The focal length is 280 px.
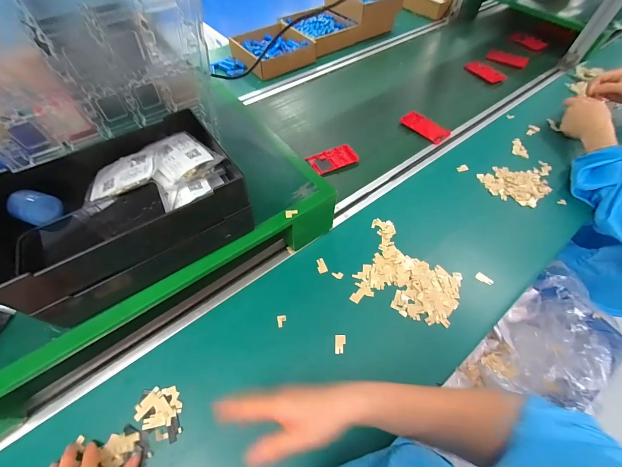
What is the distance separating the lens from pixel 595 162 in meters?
0.589

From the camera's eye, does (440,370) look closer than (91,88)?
No

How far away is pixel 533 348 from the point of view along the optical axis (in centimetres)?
62.1

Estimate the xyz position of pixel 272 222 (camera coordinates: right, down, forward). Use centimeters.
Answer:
(-5.7, -1.6, 42.5)

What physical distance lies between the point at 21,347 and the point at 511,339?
865mm

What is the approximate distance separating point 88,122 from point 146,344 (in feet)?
1.026

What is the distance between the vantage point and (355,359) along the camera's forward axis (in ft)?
1.437

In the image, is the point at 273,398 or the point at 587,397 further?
the point at 587,397

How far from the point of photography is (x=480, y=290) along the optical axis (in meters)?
0.495

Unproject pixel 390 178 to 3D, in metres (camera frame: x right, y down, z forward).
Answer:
(0.176, -0.122, 0.631)

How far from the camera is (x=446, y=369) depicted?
1.386ft

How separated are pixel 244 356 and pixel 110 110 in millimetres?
375

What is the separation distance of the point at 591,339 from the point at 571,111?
0.524 m

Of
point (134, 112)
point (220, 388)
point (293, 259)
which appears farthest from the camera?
point (293, 259)

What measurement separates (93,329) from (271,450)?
0.247 m

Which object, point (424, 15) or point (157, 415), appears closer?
point (157, 415)

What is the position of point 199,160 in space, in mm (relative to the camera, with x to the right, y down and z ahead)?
(-139, -91, 353)

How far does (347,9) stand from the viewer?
917 millimetres

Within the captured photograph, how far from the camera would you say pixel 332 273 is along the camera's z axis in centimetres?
50.1

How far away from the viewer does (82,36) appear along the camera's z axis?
26.2cm

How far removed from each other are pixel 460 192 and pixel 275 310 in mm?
464

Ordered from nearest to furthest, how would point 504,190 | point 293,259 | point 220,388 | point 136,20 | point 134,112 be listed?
point 136,20, point 134,112, point 220,388, point 293,259, point 504,190

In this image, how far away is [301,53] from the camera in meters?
0.851
